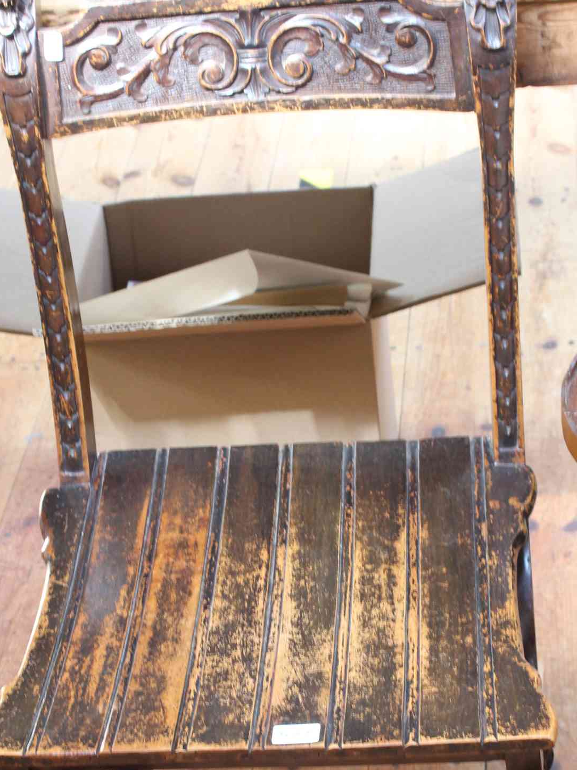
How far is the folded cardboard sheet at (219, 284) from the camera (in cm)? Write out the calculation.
Edges: (81, 311), (396, 283)
Physical span ≈ 39.8 cm
Span in the image = sqrt((396 - 81)^2 + (311 - 283)^2) = 316 px
Focal length ≈ 1450 px
Depth = focal length * physical span / span in the image = 1450 * 39.8 / 316 = 182.6 cm
